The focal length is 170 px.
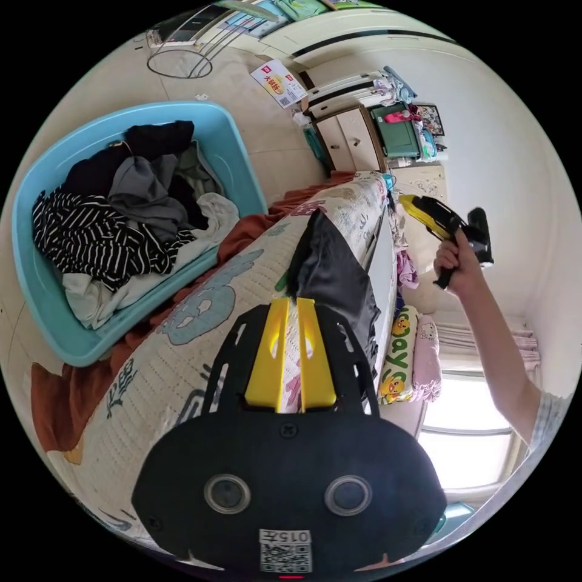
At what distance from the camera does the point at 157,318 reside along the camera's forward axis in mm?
246

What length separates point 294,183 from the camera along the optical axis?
992mm

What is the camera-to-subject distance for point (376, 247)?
0.583 metres

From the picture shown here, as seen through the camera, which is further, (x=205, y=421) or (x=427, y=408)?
(x=427, y=408)

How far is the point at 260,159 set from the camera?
0.749 meters

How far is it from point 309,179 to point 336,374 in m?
1.408

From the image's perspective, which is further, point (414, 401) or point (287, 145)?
point (414, 401)

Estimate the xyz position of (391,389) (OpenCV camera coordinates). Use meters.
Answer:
(0.905, 0.852, 1.265)

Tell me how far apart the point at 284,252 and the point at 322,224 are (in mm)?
115

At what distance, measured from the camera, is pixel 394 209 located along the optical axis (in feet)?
3.913

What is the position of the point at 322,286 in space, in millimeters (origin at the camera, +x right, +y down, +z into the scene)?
(50, -16, 275)

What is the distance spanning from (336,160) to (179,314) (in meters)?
1.581

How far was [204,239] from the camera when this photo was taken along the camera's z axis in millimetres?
421

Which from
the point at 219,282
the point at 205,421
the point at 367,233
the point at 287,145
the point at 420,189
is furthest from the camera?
the point at 420,189

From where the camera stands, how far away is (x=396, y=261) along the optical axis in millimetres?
1638

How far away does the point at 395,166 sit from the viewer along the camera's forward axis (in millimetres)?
1168

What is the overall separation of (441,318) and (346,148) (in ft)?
8.358

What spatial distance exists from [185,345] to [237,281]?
9.8cm

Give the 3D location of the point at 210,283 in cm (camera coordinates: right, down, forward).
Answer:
(-11.4, -1.8, 22.1)

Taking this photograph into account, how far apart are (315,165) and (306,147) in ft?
0.573

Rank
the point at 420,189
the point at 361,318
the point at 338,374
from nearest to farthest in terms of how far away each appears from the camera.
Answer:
1. the point at 338,374
2. the point at 361,318
3. the point at 420,189

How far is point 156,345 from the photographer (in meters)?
0.148
